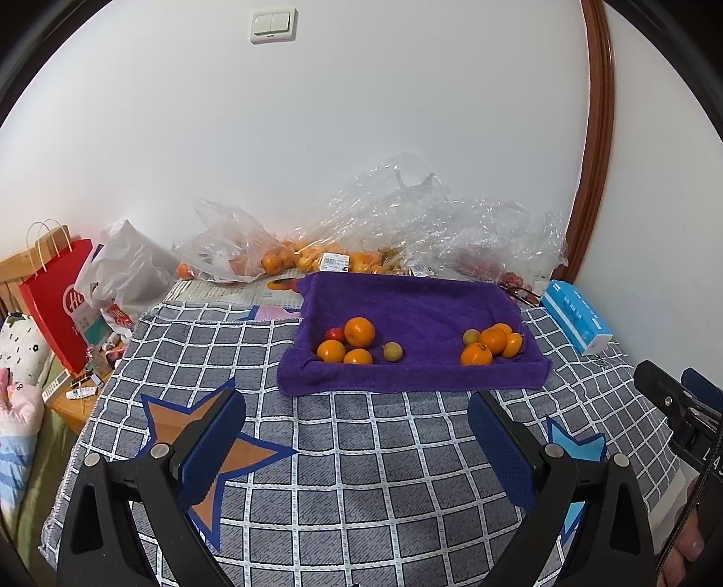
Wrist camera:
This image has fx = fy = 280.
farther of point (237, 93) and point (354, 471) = point (237, 93)
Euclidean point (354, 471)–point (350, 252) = 0.381 m
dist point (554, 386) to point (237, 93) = 0.743 m
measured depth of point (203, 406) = 0.262 m
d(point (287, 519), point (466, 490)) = 0.165 m
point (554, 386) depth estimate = 0.318 m
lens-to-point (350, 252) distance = 0.506 m
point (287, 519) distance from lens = 0.182 m
